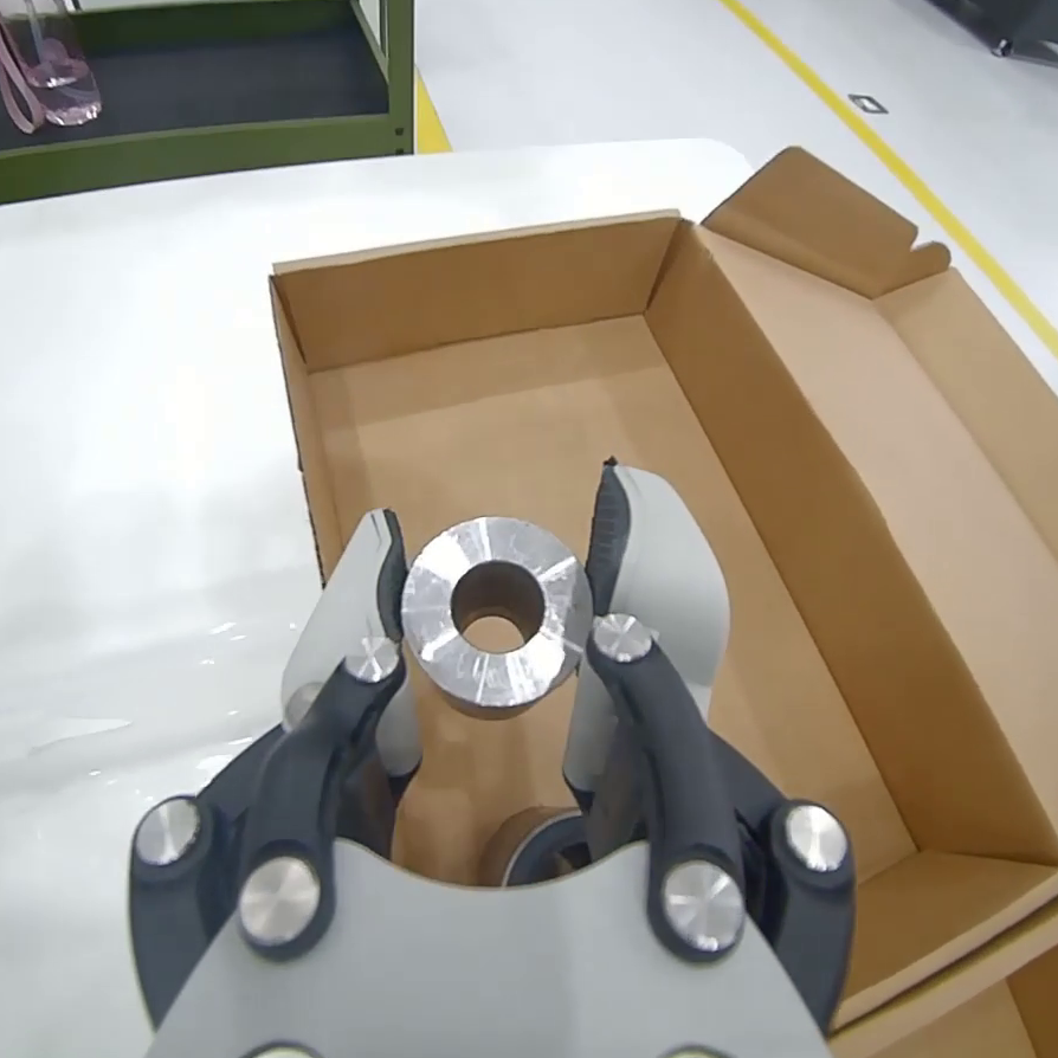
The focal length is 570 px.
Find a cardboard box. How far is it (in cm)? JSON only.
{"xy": [969, 651], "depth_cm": 19.7}
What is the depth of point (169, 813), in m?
0.070
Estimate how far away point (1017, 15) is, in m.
2.007
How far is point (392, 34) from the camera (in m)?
0.581
